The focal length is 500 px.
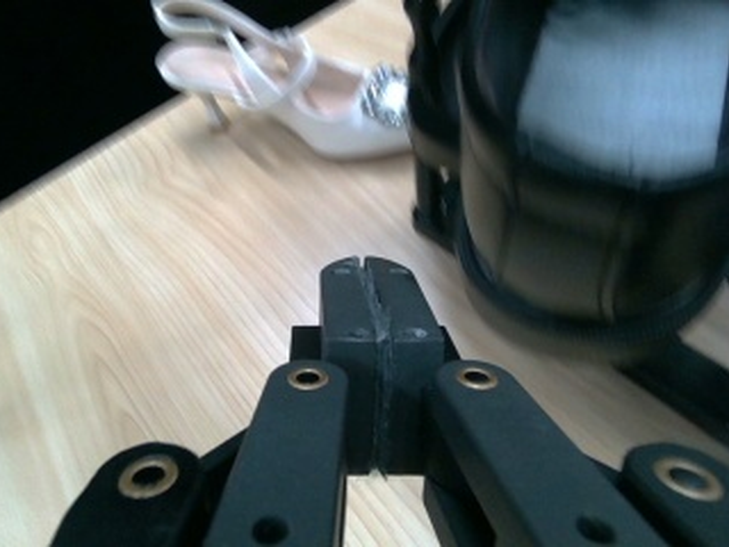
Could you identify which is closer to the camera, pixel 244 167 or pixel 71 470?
pixel 71 470

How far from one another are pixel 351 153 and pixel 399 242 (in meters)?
0.086

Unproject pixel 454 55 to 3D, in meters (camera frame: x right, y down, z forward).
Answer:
(0.042, -0.103, 0.237)

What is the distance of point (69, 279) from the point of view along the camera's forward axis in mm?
351

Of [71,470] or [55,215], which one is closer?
[71,470]

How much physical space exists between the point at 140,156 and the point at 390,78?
0.751 ft

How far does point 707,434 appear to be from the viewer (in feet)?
0.781

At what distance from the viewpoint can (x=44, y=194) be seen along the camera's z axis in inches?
16.29

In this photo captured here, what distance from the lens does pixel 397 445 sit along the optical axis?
3.29 inches

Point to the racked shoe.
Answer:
(613,206)

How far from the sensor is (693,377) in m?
0.244

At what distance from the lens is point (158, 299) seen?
328mm

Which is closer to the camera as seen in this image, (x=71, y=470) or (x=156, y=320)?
(x=71, y=470)

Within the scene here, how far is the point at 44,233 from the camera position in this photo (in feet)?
1.260

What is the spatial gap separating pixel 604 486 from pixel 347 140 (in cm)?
33.0

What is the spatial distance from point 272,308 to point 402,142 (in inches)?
6.07

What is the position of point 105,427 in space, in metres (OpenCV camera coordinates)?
(-0.153, 0.091, 0.279)

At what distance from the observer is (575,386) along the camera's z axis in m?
0.260
